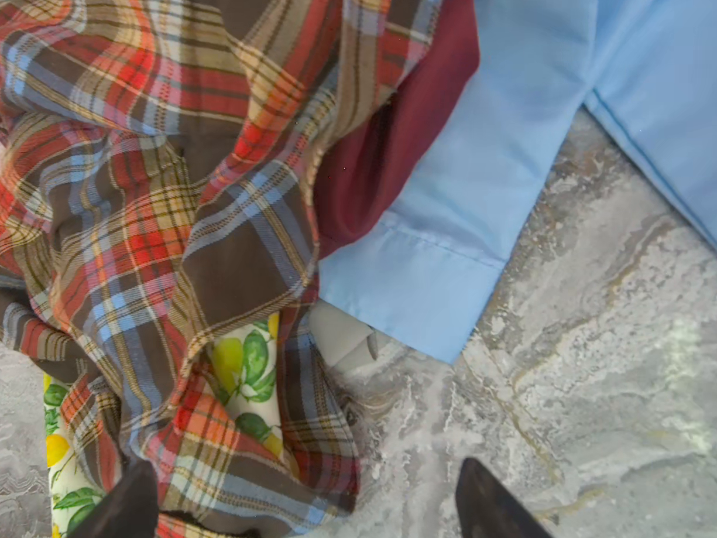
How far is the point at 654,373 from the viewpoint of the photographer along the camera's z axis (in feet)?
0.610

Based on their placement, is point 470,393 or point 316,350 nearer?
point 470,393

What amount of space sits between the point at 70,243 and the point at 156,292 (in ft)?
0.237

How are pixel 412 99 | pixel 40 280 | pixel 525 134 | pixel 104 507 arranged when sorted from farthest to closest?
pixel 40 280 → pixel 525 134 → pixel 412 99 → pixel 104 507

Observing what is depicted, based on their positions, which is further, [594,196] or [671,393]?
[594,196]

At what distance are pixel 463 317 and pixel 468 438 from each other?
5.6cm

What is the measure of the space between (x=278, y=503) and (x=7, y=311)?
267 millimetres

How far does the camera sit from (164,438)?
16.8 centimetres

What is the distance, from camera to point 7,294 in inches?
11.20

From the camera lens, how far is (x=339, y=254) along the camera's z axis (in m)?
0.220

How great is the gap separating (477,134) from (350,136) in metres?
0.073

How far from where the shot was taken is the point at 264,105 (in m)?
0.160

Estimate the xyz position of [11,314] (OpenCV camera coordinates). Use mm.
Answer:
(-269, 33, 271)

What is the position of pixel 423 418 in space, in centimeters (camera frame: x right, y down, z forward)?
(3.2, 7.3, 21.5)

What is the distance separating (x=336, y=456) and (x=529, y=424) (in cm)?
9.6

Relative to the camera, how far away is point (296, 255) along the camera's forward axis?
0.616 ft

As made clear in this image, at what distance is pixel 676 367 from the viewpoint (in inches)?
7.24

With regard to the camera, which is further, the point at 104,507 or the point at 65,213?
the point at 65,213

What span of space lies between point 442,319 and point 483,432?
0.054 metres

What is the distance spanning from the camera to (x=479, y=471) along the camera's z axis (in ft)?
0.288

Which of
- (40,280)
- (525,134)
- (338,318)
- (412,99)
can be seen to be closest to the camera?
(412,99)

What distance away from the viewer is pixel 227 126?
0.184 meters

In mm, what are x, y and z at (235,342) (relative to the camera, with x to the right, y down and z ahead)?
(-61, 34, 190)
